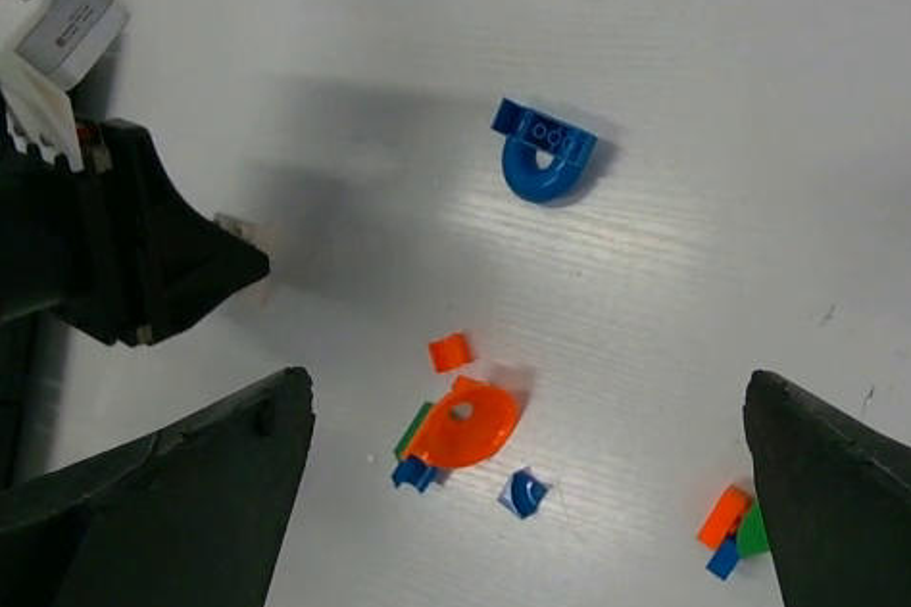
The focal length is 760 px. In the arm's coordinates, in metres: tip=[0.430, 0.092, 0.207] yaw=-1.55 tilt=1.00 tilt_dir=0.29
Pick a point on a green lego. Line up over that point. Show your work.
Green lego: at (748, 538)
Spot straight below the gripper: (713, 364)
Error right in the image: about 0.018 m
Error up in the image: about -0.066 m
Image right, in the arm's axes = (cos(yaw), sin(yaw)) = (cos(-1.55), sin(-1.55)) = (0.021, -1.000)
Image up, in the arm's axes = (-sin(yaw), cos(yaw)) = (1.000, 0.021)
Move = error right * image right + error up * image up = 0.018 * (0.021, -1.000) + (-0.066) * (1.000, 0.021) = (-0.066, -0.019) m
Target = tip + move = (0.430, 0.092) + (-0.066, -0.019) = (0.364, 0.073) m
Distance to move = sqrt((-0.066)^2 + (-0.019)^2) = 0.069 m
Already lined up (within 0.02 m)? 0.069 >= 0.02, so no
